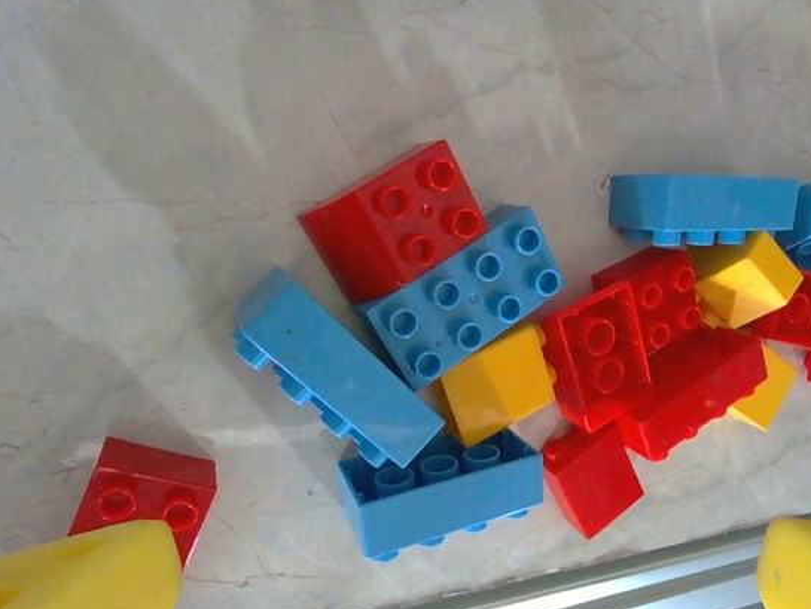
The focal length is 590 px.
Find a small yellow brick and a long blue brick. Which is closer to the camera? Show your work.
Small yellow brick: pixel (747, 280), depth ≈ 22.4 cm
Long blue brick: pixel (490, 285), depth ≈ 18.8 cm
Compare the depths: 18.8 < 22.4
Closer to the camera: long blue brick
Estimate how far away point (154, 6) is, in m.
0.151
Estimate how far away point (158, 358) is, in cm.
17.0
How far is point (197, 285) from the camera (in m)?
0.170
